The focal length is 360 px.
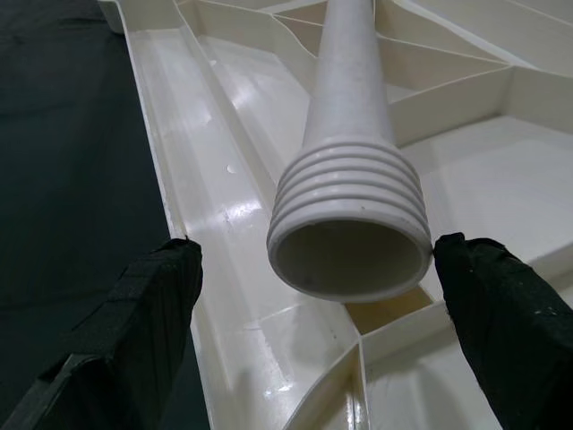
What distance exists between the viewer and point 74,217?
21.7 cm

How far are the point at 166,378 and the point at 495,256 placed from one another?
7.7 cm

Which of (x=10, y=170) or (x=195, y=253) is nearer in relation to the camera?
(x=195, y=253)

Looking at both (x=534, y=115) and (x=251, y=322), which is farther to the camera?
(x=534, y=115)

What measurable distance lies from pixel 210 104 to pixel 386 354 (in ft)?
0.731

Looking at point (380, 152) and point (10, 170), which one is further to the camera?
point (10, 170)

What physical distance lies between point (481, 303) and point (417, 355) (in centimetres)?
7.6

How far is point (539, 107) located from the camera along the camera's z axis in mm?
232

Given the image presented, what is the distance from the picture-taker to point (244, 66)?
1.037 ft

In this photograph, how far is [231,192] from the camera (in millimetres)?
221

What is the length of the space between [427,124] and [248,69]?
0.533ft

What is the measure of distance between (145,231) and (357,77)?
0.465ft

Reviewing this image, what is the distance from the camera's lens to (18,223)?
21.6cm

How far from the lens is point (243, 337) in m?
0.159

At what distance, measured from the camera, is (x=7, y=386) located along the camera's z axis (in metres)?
0.154

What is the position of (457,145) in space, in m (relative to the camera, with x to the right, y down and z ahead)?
(0.109, -0.042, 0.233)

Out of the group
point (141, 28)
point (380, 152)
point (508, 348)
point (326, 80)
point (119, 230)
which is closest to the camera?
point (508, 348)

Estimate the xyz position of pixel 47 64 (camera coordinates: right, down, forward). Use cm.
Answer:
(-23.9, -14.5, 35.5)

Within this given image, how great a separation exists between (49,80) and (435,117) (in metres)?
0.338

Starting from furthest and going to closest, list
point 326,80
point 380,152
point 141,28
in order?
point 141,28
point 326,80
point 380,152

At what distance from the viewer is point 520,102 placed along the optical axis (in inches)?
9.33

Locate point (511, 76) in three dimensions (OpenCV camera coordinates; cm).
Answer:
(14.1, -8.5, 22.9)

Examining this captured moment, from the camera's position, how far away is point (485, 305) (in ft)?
0.250
